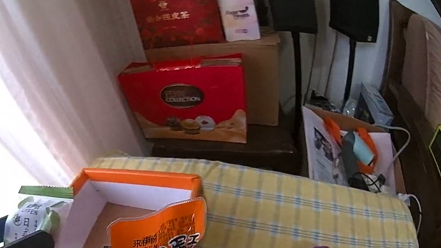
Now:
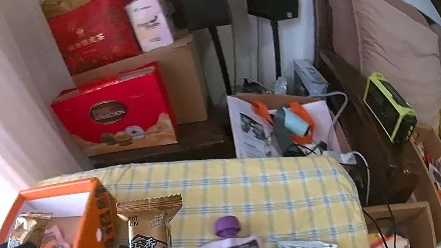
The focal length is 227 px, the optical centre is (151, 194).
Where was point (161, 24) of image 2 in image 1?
[250, 16]
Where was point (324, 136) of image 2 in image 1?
[384, 170]
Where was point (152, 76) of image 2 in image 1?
[237, 68]
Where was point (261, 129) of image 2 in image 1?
[330, 148]
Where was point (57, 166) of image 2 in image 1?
[114, 142]
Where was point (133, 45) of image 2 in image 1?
[218, 31]
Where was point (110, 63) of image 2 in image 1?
[190, 44]
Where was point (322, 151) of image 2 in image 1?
[380, 184]
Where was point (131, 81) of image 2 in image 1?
[215, 69]
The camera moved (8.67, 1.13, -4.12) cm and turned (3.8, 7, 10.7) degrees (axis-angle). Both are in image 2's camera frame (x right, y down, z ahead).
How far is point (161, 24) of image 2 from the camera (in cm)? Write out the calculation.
In image 1: (250, 16)
Lens distortion: too large to triangulate
Depth by eye ≈ 48.7 cm
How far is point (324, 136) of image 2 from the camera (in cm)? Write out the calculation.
In image 1: (384, 170)
Lens distortion: too large to triangulate
Depth by eye ≈ 50.9 cm
